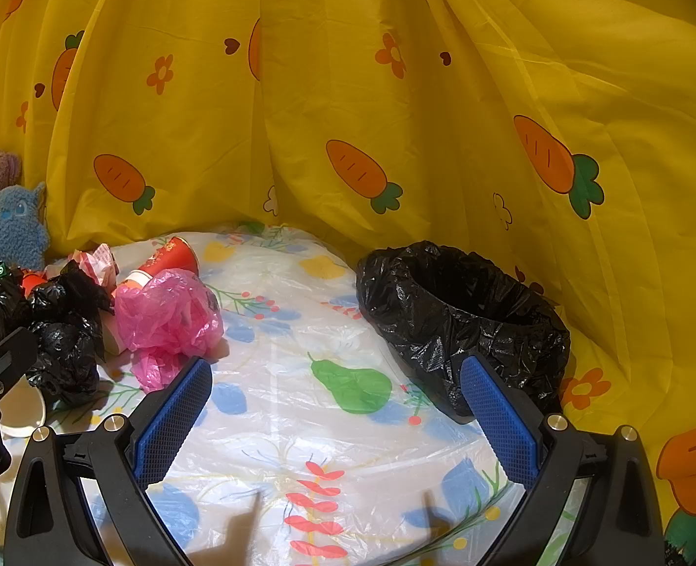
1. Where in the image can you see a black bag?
(463, 316)
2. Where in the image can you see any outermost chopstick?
This photo doesn't show any outermost chopstick.
